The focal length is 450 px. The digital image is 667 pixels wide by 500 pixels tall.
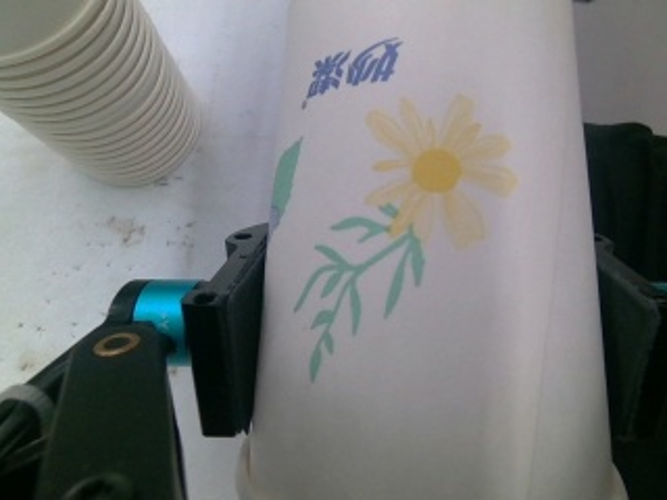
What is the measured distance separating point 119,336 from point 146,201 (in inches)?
7.51

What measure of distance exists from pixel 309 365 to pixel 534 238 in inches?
1.56

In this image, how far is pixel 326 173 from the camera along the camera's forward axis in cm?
7.4

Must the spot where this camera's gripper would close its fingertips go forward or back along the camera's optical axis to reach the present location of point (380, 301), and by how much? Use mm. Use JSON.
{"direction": "back", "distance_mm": 45}

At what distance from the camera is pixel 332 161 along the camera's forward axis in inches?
2.92

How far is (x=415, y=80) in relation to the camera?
2.76 inches

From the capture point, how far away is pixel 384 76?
7.2cm

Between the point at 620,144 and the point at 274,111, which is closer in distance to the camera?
the point at 274,111

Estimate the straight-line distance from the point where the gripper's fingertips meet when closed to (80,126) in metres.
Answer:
0.160

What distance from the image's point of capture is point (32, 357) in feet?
0.746

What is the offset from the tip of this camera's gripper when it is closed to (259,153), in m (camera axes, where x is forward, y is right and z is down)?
(0.143, -0.060, -0.061)

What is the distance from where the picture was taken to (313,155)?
0.076 m

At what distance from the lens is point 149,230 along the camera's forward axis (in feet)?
0.801

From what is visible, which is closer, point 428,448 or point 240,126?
point 428,448

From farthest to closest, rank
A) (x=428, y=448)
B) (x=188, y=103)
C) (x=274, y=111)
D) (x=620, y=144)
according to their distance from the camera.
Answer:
(x=620, y=144)
(x=274, y=111)
(x=188, y=103)
(x=428, y=448)

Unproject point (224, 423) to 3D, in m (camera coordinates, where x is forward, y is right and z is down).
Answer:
(0.078, -0.018, 0.029)

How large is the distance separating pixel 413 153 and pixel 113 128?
0.176 m

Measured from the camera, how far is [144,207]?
0.814 ft

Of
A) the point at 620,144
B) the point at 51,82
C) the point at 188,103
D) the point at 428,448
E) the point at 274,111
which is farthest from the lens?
the point at 620,144

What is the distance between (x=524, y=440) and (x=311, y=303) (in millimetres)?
37

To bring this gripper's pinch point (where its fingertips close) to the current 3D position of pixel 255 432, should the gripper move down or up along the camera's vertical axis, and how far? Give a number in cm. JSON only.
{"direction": "down", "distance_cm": 2.4}

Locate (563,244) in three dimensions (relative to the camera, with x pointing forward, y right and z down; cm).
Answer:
(6.8, 3.6, -0.1)

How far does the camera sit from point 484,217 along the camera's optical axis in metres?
0.066

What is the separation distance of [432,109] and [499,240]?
0.023 meters

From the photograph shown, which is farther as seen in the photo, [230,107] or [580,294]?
[230,107]

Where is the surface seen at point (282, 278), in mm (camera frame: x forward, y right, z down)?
(78, -8, 5)

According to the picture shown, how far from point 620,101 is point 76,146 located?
117.9 centimetres
